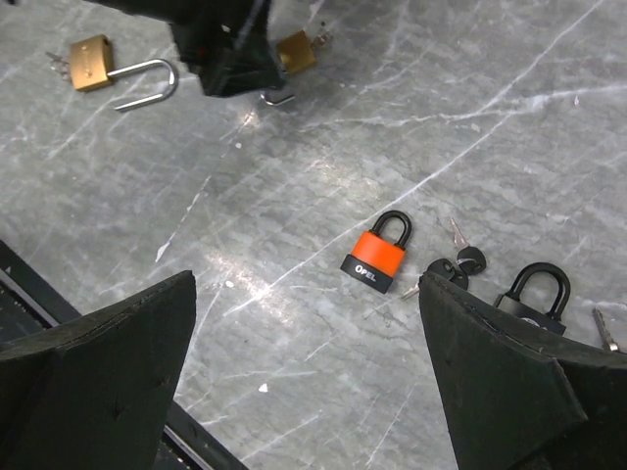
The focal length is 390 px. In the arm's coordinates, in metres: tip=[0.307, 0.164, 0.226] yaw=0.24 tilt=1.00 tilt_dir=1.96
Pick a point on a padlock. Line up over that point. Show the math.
Padlock: pixel (375, 258)
Where the gripper would land: (369, 278)
Gap right in the picture ≈ 0.005 m
Gap up in the picture ≈ 0.016 m
Picture right, in the arm's axes = (cos(yaw), sin(yaw)) = (cos(0.24), sin(0.24)) = (0.971, 0.238)
Picture up, in the arm's axes = (-sin(yaw), cos(yaw)) = (-0.238, 0.971)
Move = gap right · picture right + gap up · picture up = 0.005 · (0.971, 0.238) + 0.016 · (-0.238, 0.971) = (0.001, 0.017) m
Target = tip + move = (0.307, 0.164) + (0.001, 0.017) = (0.308, 0.181) m
Distance to move = √(0.001² + 0.017²) = 0.017 m
Lined up already (within 0.02 m)? 0.017 < 0.02, so yes
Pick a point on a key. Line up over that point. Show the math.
Key: pixel (471, 258)
Where the gripper would land: (369, 278)
Gap right in the picture ≈ 0.086 m
Gap up in the picture ≈ 0.016 m
Picture right, in the arm's axes = (cos(yaw), sin(yaw)) = (cos(0.24), sin(0.24)) = (0.971, 0.238)
Picture up, in the arm's axes = (-sin(yaw), cos(yaw)) = (-0.238, 0.971)
Move = gap right · picture right + gap up · picture up = 0.086 · (0.971, 0.238) + 0.016 · (-0.238, 0.971) = (0.080, 0.036) m
Target = tip + move = (0.307, 0.164) + (0.080, 0.036) = (0.387, 0.200) m
Distance to move = √(0.080² + 0.036²) = 0.088 m
Lined up already (within 0.02 m)? 0.088 ≥ 0.02, so no
